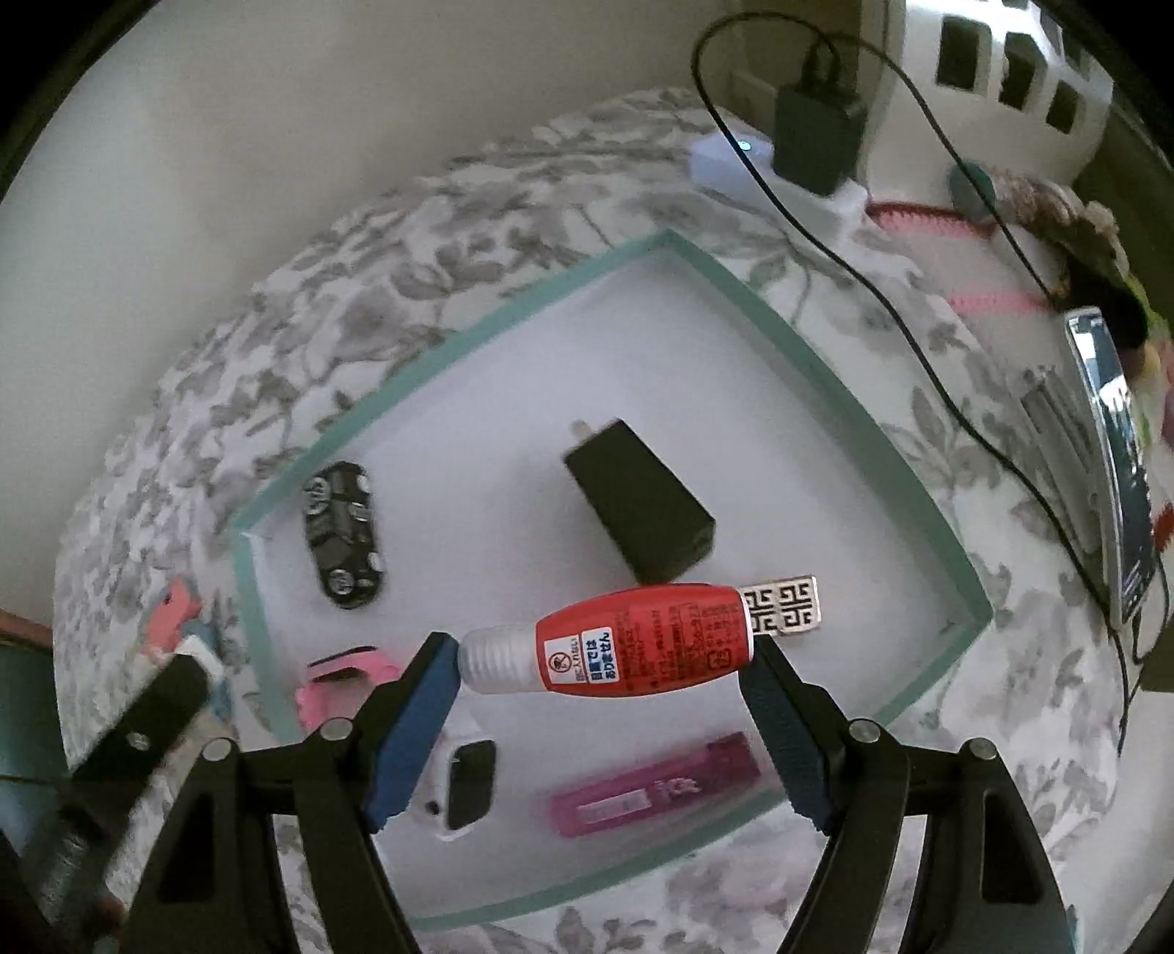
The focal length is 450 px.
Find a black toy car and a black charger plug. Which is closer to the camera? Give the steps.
Black toy car: at (344, 531), depth ≈ 18.4 cm
Black charger plug: at (638, 505), depth ≈ 14.3 cm
Compare the depths: 14.3 < 18.4
Closer: black charger plug
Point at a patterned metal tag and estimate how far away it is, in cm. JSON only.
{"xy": [785, 605], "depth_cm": 14.8}
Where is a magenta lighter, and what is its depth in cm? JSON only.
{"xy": [652, 789], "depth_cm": 14.3}
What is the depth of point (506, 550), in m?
0.190
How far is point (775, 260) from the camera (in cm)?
21.2
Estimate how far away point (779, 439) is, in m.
0.181
